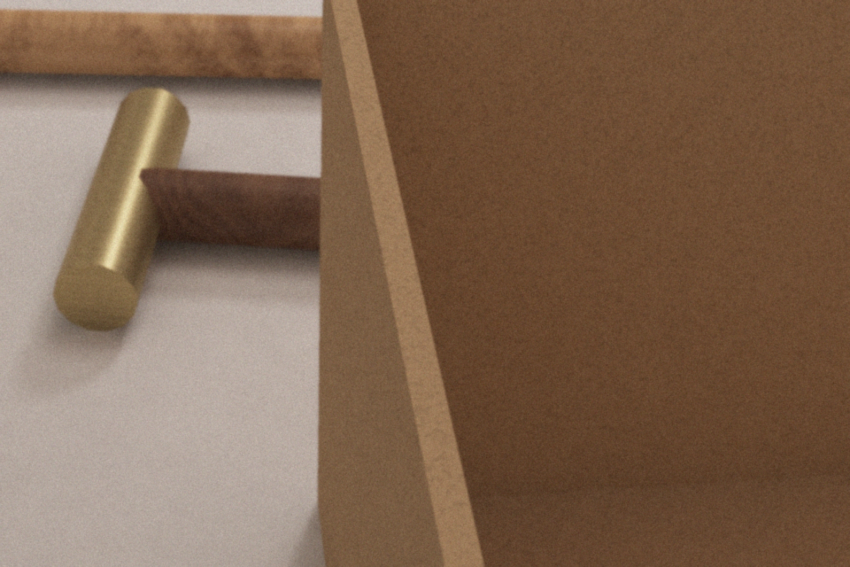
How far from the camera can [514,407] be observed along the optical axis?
479 mm

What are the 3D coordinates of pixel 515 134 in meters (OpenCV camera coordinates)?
(0.022, -0.037, 0.426)

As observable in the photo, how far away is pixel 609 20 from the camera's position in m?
0.411

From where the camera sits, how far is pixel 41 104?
66.8 cm

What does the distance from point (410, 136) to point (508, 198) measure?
0.105 ft

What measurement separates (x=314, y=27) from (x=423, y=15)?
279 mm

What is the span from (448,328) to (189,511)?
9.6cm

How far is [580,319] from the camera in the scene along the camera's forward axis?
0.464 meters

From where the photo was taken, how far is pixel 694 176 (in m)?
0.441

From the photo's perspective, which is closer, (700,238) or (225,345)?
(700,238)

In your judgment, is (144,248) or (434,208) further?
(144,248)

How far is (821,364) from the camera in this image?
0.485 m

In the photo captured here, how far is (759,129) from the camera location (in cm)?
43.5

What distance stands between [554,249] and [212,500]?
127 mm

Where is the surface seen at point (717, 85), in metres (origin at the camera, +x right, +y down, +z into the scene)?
(0.072, -0.049, 0.426)

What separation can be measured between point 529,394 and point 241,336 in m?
0.120

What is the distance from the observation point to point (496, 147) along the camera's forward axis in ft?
1.403

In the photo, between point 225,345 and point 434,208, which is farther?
point 225,345

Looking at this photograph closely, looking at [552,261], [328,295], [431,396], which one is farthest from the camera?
[552,261]

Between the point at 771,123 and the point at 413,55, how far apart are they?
0.094m

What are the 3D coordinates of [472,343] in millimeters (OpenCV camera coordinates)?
(13, 16, 464)

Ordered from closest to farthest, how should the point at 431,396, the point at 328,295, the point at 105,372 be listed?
the point at 431,396 < the point at 328,295 < the point at 105,372

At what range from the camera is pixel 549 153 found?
0.431 metres
